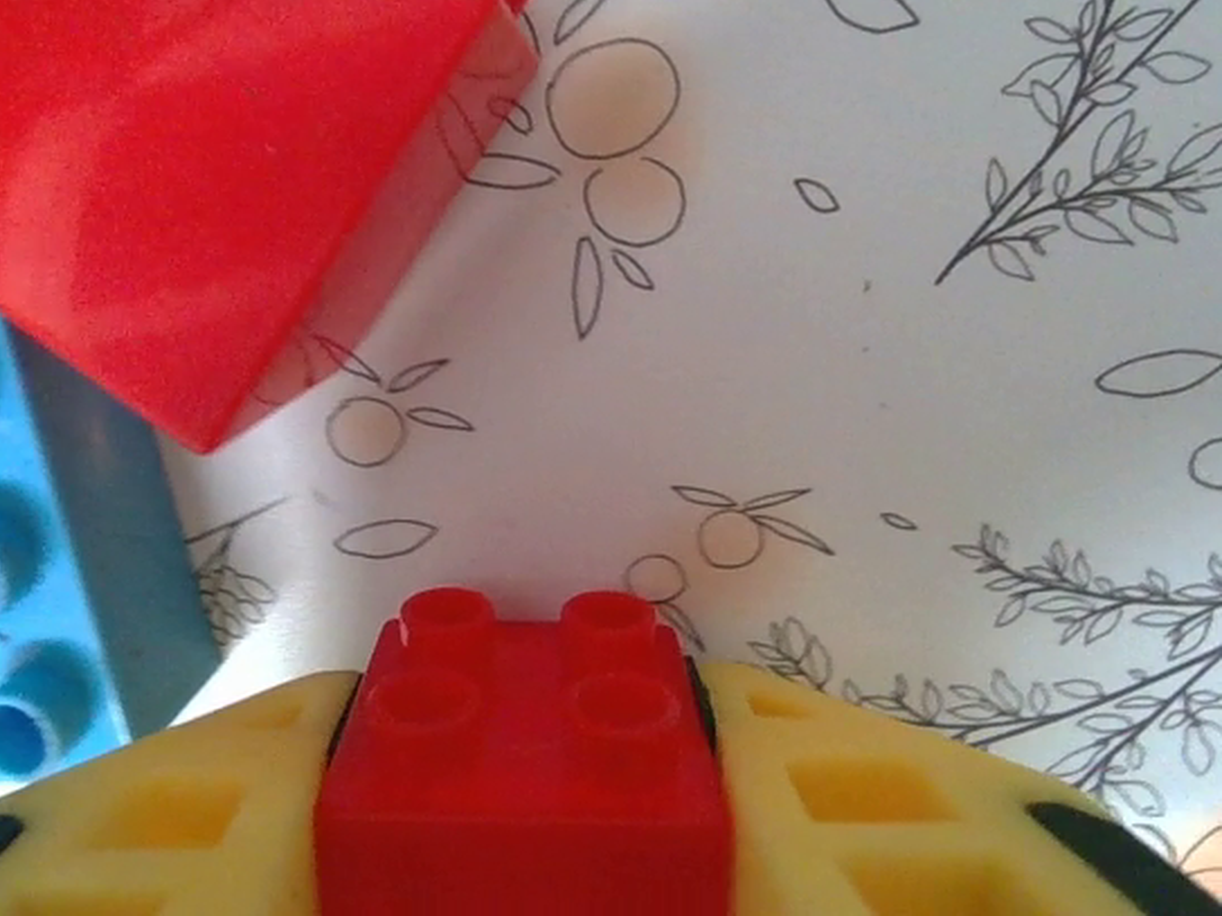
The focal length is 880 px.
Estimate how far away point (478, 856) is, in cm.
6.6
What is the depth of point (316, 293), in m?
0.06
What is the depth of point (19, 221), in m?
0.06
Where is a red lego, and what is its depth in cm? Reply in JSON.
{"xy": [525, 768], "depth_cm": 7.0}
